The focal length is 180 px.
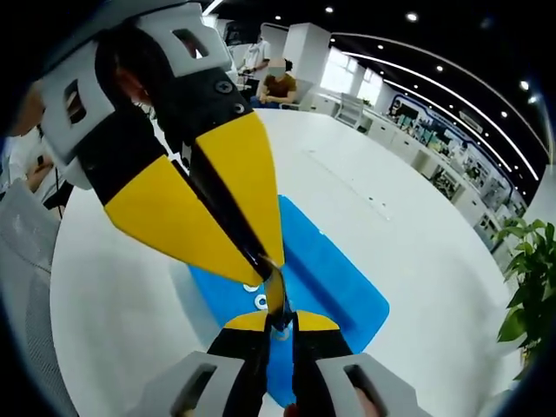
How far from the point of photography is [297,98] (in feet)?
6.07

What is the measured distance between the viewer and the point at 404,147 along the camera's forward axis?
5.997 feet

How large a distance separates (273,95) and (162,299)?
2.19m

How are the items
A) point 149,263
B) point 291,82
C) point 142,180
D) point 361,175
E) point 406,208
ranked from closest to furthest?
point 142,180 < point 149,263 < point 406,208 < point 361,175 < point 291,82

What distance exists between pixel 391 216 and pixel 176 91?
39.4 cm

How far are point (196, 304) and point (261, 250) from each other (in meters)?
0.14

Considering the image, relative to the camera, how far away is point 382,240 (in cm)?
27.5

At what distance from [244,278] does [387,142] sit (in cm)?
262.3

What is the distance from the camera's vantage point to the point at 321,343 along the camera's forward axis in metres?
0.07

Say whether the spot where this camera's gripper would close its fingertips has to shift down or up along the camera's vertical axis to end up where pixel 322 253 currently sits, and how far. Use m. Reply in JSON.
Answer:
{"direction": "up", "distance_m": 0.027}

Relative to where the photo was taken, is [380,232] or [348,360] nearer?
[348,360]

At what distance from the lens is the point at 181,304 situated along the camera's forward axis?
0.15m

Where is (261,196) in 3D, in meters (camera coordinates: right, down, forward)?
(-0.006, -0.007, 0.057)

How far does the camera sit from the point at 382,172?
49.4 cm

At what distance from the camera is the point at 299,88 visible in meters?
1.79

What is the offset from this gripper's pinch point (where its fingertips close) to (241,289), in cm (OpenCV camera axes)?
(-4.3, 0.7, 4.2)

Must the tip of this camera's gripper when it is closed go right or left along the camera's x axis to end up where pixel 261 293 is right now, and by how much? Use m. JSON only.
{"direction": "left", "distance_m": 0.024}

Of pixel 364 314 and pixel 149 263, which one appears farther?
pixel 149 263

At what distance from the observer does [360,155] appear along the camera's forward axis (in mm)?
548

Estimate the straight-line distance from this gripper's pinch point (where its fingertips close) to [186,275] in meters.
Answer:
0.11

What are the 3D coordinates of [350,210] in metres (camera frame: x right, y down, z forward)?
(0.124, -0.016, 0.310)

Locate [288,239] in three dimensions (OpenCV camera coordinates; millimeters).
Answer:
(9, 23, 213)

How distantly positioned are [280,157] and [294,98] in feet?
6.41

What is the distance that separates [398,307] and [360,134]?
2.848 feet

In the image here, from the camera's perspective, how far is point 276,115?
0.67 meters

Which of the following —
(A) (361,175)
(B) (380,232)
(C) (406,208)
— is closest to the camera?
(B) (380,232)

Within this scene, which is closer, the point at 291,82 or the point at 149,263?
the point at 149,263
